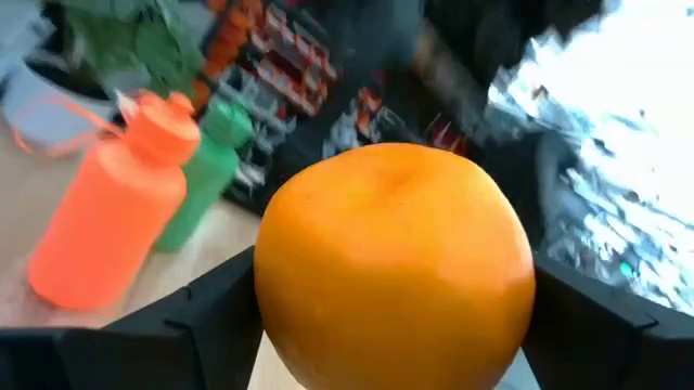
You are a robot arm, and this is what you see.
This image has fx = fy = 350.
(1) State the distance between the gripper fingertips and the fruit.
A) 4.0 cm
B) 2.4 cm
Solution: A
